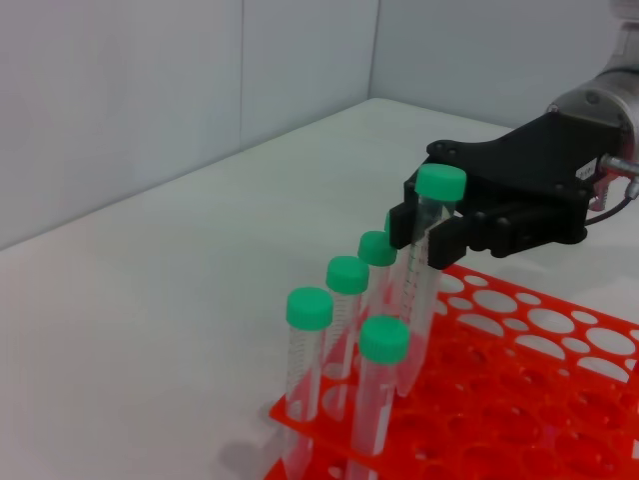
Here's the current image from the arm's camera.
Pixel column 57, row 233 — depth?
Approx. 0.537 m.
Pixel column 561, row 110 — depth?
Approx. 0.394 m.
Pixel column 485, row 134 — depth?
Approx. 0.929 m.
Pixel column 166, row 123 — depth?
Approx. 0.636 m.
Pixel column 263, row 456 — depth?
Approx. 0.342 m.
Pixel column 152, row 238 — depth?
Approx. 0.547 m.
